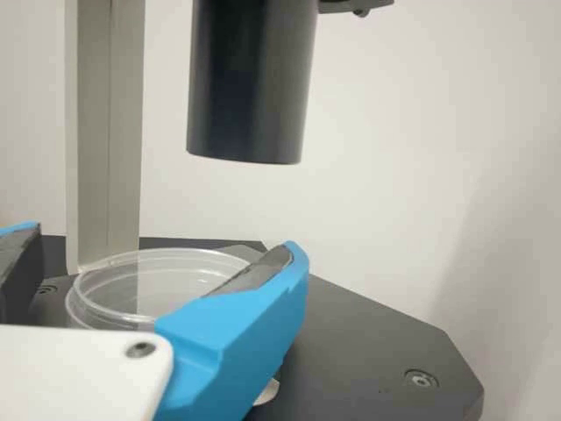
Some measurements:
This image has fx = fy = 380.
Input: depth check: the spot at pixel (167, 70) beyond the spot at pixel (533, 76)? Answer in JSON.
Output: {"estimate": true}
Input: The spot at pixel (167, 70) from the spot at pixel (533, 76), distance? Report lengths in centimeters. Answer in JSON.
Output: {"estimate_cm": 60.5}
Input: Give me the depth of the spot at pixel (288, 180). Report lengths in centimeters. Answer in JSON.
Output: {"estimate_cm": 66.0}
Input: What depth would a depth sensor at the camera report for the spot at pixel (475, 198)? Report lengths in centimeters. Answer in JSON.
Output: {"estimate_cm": 55.1}
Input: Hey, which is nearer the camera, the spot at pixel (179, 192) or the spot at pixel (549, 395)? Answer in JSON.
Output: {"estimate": "spot at pixel (549, 395)"}
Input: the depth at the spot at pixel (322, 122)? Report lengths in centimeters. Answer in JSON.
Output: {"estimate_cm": 59.6}
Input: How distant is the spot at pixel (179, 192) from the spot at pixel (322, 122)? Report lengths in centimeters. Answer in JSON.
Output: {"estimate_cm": 32.1}
